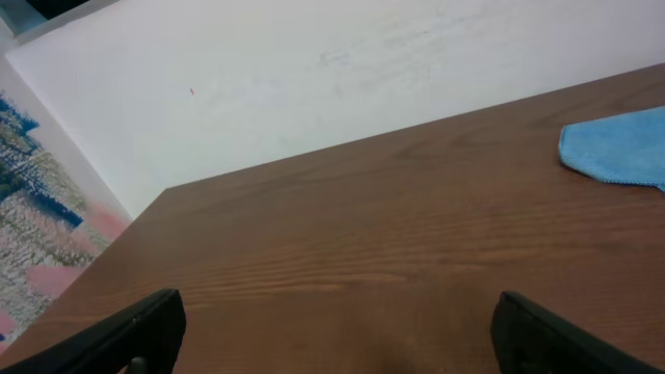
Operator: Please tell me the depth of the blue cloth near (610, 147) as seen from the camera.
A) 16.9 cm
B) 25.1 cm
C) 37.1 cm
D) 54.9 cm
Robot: C) 37.1 cm
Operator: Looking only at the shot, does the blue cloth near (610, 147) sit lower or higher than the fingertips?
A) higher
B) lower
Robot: A) higher
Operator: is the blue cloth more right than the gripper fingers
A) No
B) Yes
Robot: B) Yes
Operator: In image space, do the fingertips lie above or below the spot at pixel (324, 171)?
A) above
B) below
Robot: B) below
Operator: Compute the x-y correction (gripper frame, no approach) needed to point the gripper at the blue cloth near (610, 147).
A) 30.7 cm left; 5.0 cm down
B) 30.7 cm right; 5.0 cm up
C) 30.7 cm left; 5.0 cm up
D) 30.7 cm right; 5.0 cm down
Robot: D) 30.7 cm right; 5.0 cm down
